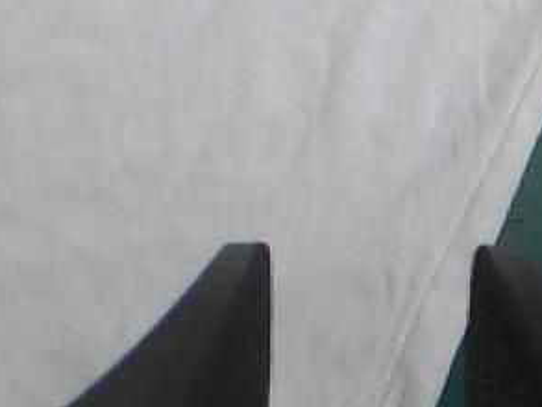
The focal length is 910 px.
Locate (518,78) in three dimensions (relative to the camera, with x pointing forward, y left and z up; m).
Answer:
(0.271, -0.075, 0.037)

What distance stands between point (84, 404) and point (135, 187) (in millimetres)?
211

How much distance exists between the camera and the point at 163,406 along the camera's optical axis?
8.5 centimetres

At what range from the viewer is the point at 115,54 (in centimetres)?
30.2

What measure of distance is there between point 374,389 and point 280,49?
107mm

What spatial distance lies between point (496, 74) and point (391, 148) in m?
0.040

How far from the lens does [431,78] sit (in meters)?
0.277

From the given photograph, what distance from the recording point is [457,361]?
266 mm

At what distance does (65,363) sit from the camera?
0.291 m

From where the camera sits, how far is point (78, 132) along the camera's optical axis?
0.986 ft

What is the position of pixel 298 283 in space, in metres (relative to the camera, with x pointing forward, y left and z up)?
(0.279, -0.008, -0.024)

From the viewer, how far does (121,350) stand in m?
0.288

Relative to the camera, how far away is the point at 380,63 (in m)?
0.283

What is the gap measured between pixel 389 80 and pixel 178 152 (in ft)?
0.231

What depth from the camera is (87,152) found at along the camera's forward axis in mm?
299

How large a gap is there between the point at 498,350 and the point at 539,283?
0.037ft

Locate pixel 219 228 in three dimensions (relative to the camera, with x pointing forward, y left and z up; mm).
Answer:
(287, 16, -7)

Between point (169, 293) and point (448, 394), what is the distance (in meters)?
0.088
